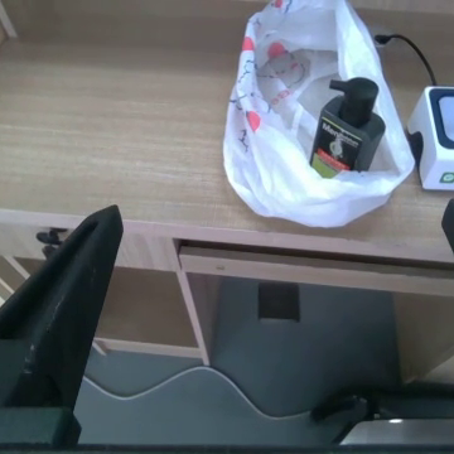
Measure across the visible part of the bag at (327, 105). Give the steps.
True size ≈ 19.6 cm
Opposite edges: (224, 140), (387, 86)
Size in pixels = sqrt((387 - 224)^2 + (140 - 86)^2) = 172 px
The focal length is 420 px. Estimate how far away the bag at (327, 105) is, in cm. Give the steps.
Distance from the camera = focal length * true size / size in pixels = 420 * 19.6 / 172 = 47.9 cm
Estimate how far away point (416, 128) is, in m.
0.507
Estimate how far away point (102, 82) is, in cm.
58.4
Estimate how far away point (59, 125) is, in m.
0.536
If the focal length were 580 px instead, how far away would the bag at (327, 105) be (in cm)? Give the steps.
Distance from the camera = focal length * true size / size in pixels = 580 * 19.6 / 172 = 66.1 cm
